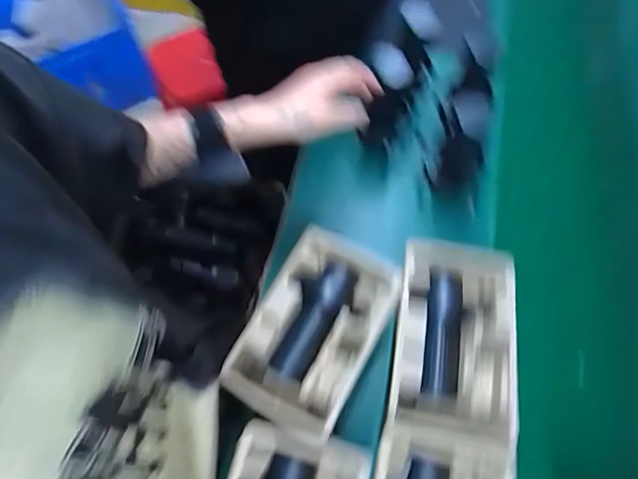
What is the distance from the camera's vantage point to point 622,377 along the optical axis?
840mm

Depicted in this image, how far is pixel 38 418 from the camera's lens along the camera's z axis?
189 mm

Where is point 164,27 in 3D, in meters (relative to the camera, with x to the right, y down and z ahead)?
(-0.714, -0.981, 1.968)

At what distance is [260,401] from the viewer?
488 mm

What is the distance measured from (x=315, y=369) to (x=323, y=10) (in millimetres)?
575

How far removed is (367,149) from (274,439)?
1.612 ft

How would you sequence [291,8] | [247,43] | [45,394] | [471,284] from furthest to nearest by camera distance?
[247,43] > [291,8] > [471,284] > [45,394]

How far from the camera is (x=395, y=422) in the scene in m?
0.48

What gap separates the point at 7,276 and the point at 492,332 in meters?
0.50

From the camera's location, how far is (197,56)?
2.01 metres

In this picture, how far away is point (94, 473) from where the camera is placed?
219mm

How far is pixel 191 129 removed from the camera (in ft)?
1.48

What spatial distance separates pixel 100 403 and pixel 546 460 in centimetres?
87.6

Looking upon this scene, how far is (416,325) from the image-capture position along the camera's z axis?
51.8 cm

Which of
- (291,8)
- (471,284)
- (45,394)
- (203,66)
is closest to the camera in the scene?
(45,394)

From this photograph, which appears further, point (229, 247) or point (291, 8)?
point (229, 247)

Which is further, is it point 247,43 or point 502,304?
point 247,43

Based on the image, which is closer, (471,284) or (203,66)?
(471,284)

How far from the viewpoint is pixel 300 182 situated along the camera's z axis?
0.86 m

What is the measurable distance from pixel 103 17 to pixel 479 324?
179.5cm

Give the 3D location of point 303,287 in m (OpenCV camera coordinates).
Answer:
(-0.020, 0.063, 0.560)

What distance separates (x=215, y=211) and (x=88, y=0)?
1.25 metres

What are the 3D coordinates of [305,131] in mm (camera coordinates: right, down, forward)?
(-15, -123, 487)
